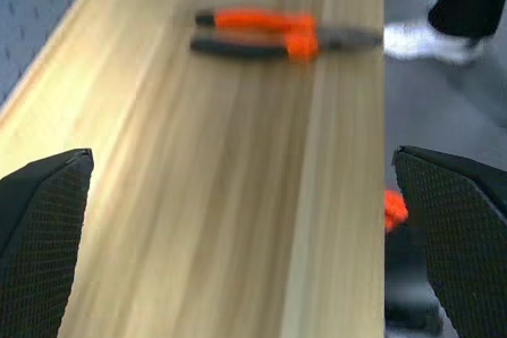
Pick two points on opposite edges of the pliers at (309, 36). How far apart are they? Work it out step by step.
True span ≈ 15.9 cm
Edges: (199, 31), (381, 40)
Span in the image = √((381 - 199)² + (40 - 31)²) = 182 px
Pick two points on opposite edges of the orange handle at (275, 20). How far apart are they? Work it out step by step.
True span ≈ 8.5 cm
Edges: (214, 19), (315, 22)
Span in the image = √((315 - 214)² + (22 - 19)²) = 101 px
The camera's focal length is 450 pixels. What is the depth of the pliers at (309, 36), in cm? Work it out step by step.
Depth = focal length · true span / span in the image = 450 · 15.9 / 182 = 39.3 cm
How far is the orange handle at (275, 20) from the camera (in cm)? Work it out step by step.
Depth = focal length · true span / span in the image = 450 · 8.5 / 101 = 37.9 cm
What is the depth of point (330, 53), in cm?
39.0
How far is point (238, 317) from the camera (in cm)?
26.6
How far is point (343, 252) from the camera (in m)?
0.283
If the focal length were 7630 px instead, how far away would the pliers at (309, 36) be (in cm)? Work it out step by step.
Depth = focal length · true span / span in the image = 7630 · 15.9 / 182 = 666.6 cm
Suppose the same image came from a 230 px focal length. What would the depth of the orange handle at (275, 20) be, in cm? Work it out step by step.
Depth = focal length · true span / span in the image = 230 · 8.5 / 101 = 19.4 cm
